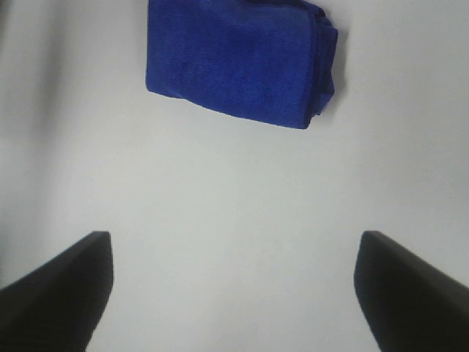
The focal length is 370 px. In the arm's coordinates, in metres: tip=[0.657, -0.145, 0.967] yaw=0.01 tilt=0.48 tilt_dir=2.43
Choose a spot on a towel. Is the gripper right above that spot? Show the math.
Towel: pixel (246, 59)
Spot straight below the gripper: (318, 185)
Offset right in the picture: about -0.048 m
Offset up in the picture: about 0.101 m
Picture right, in the arm's axes = (cos(yaw), sin(yaw)) = (cos(0.01), sin(0.01)) = (1.000, 0.010)
Picture up, in the arm's axes = (-sin(yaw), cos(yaw)) = (-0.010, 1.000)
Move = offset right * picture right + offset up * picture up = -0.048 * (1.000, 0.010) + 0.101 * (-0.010, 1.000) = (-0.049, 0.101) m
Target = tip + move = (0.657, -0.145) + (-0.049, 0.101) = (0.608, -0.044) m
Length of the move = sqrt((-0.049)^2 + 0.101^2) = 0.112 m
Lined up (within 0.02 m)? 0.112 >= 0.02, so no
